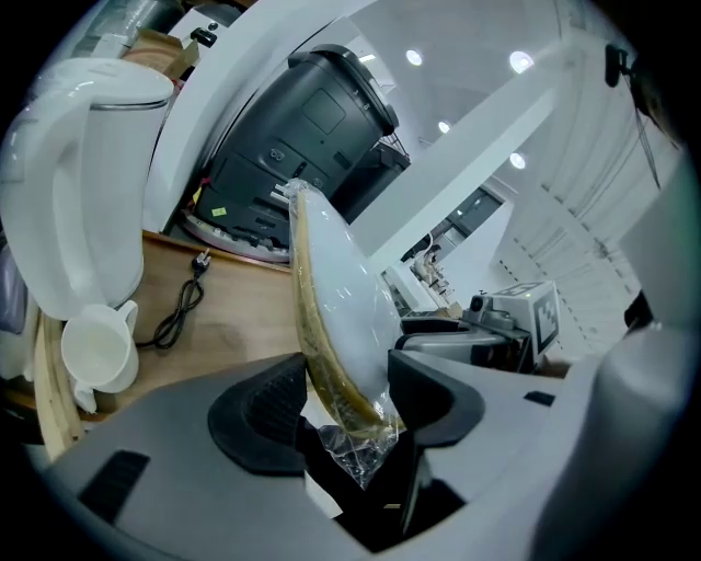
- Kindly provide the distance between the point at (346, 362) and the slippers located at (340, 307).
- 0.03 metres
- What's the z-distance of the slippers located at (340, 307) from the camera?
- 0.10 metres
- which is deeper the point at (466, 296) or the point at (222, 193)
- the point at (466, 296)
